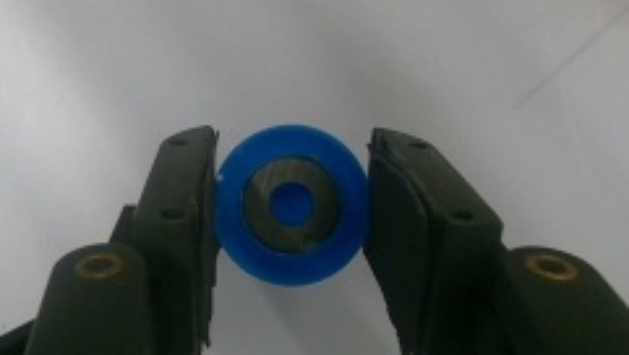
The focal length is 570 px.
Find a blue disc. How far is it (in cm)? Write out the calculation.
Position in the image: (288, 267)
Opposite edges: (292, 126), (292, 285)
Size in the image = 285 - 126 = 159 px
Real size: about 2.5 cm
Depth = focal length * real size / size in the image = 570 * 2.5 / 159 = 9.0 cm
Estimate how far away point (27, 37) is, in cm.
14.8
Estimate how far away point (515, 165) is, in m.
0.145
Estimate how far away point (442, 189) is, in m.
0.083
